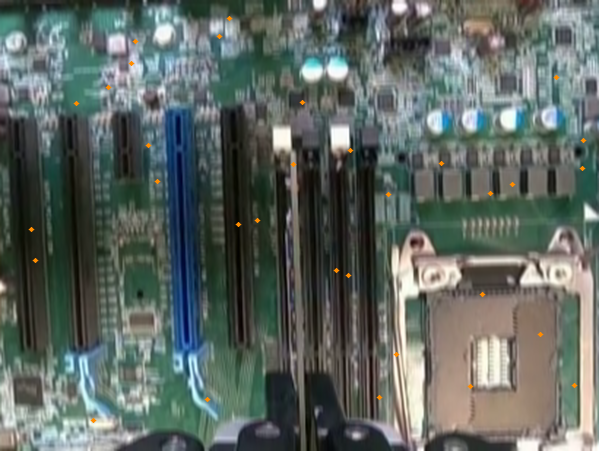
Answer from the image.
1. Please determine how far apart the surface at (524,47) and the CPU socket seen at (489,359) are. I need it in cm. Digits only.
11.9
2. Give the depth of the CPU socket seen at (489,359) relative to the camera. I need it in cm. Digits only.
22.6
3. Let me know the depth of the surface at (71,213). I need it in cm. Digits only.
21.3
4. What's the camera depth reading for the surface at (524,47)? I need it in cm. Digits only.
22.2
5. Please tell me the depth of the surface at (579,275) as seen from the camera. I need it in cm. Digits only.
22.5
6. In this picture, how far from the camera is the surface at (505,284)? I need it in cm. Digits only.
22.5
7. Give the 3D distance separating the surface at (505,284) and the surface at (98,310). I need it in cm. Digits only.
15.8
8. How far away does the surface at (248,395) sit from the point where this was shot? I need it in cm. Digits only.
22.5
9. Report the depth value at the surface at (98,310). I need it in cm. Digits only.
22.1
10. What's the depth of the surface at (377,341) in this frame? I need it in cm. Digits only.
22.3
